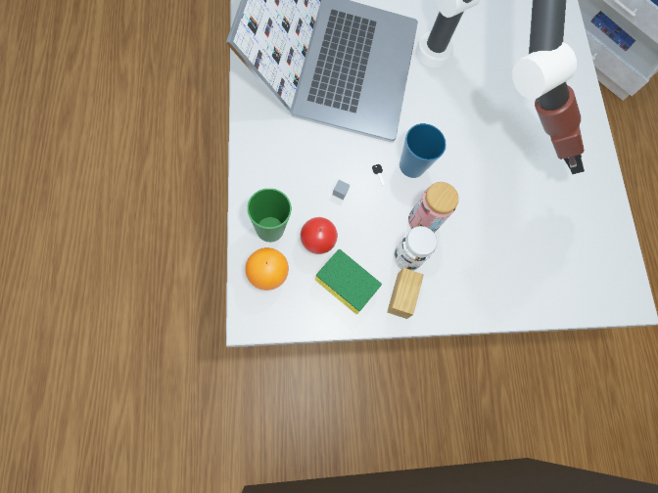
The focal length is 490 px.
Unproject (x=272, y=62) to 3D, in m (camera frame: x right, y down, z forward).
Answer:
(-0.113, -0.374, 0.997)

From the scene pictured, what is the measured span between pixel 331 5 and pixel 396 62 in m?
0.210

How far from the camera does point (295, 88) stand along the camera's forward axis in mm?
1067

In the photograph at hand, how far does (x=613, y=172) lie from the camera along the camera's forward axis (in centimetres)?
111.6

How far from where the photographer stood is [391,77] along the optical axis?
1.117m

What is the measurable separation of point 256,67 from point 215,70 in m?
1.087

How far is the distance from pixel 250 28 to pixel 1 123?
130.6cm

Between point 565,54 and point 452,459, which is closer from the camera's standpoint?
point 565,54

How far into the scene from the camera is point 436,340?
1696mm

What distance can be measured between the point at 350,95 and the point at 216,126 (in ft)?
2.998

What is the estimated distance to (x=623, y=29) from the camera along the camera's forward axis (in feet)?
6.801

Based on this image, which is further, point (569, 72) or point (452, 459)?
point (452, 459)

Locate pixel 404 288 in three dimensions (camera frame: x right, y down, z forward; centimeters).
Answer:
(14.6, 8.0, 92.4)

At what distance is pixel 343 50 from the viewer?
3.689 feet

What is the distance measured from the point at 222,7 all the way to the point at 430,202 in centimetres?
158.6

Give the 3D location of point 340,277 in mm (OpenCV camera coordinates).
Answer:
(22, 59, 928)

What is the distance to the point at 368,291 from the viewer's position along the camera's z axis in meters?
0.924

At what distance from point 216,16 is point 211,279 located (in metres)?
1.106

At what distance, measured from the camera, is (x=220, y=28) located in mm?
2003

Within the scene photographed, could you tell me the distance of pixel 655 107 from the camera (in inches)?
83.74
